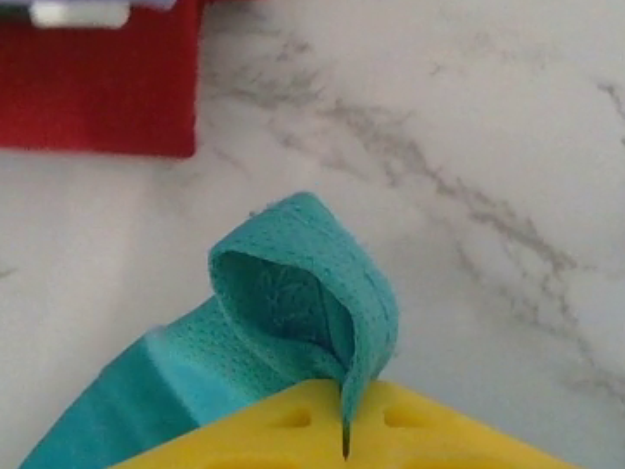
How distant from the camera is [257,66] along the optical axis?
19.1cm

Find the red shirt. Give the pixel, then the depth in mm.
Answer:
(14,83), 154 mm

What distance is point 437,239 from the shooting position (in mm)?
193

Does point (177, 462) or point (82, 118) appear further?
point (82, 118)

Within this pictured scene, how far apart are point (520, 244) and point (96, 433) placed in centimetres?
12.7

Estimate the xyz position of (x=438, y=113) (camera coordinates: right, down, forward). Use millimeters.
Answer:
(36, -35, 193)

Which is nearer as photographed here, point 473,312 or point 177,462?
point 177,462

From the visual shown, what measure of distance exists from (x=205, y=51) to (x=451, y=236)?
8.7 centimetres

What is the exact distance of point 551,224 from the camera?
19.4cm

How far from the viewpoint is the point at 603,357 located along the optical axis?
0.195 m

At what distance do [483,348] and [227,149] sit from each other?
3.65 inches

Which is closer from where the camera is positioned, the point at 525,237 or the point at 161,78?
the point at 161,78

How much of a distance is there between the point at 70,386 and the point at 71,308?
0.022 meters

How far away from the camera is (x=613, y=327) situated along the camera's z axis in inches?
7.69

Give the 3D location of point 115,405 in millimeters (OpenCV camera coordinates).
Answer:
(-51, 44, 178)

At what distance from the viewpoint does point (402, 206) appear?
0.633 feet

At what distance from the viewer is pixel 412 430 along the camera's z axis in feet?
0.255

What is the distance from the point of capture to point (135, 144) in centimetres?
16.4
